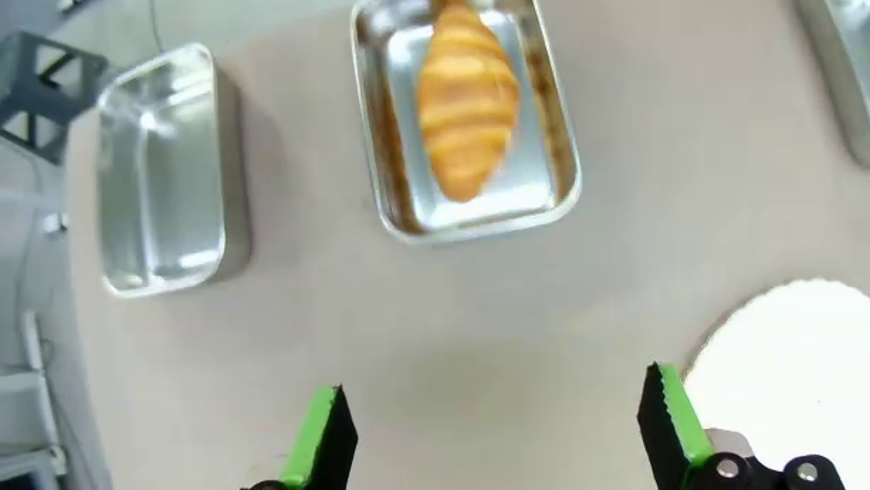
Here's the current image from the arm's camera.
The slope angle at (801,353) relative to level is 5°.
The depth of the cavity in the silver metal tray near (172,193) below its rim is 0.054 m.
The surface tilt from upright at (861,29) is 87°.
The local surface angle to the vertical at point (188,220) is 88°.
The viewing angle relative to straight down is 10°.
